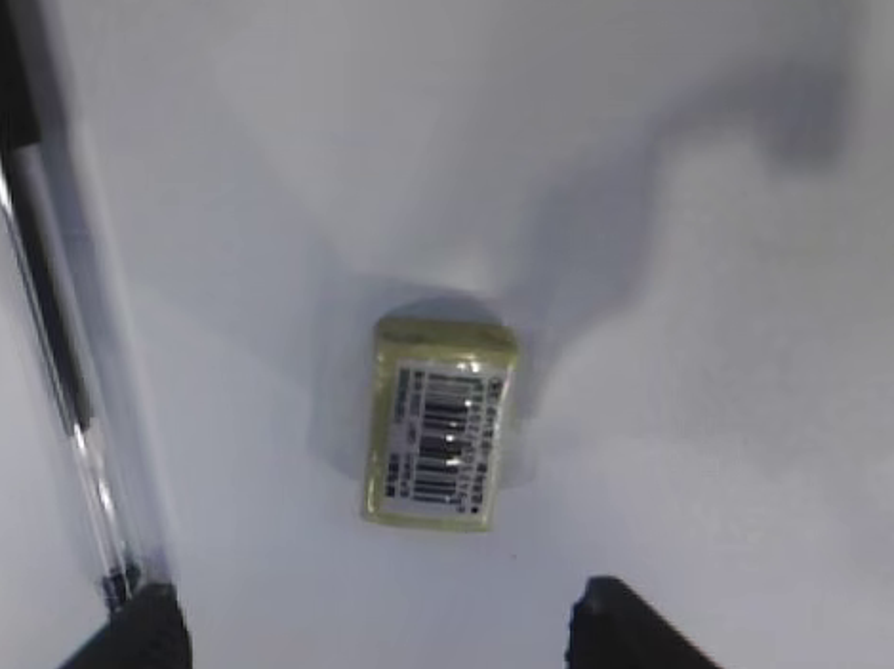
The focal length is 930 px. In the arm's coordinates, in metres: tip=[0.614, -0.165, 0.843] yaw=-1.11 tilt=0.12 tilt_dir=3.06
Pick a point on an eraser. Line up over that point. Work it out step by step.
Eraser: at (439, 445)
Where the gripper would land: (383, 469)
Gap right in the image ≈ 0.009 m
Gap up in the image ≈ 0.004 m
Image right, in the arm's axes = (cos(yaw), sin(yaw)) = (cos(-1.11), sin(-1.11)) = (0.445, -0.896)
Image up, in the arm's axes = (-sin(yaw), cos(yaw)) = (0.896, 0.445)
Move = gap right * image right + gap up * image up = 0.009 * (0.445, -0.896) + 0.004 * (0.896, 0.445) = (0.008, -0.006) m
Target = tip + move = (0.614, -0.165) + (0.008, -0.006) = (0.622, -0.171) m
Length of the move = sqrt(0.008^2 + (-0.006)^2) = 0.010 m
Lined up before the move (within 0.02 m)? 0.010 < 0.02, so yes
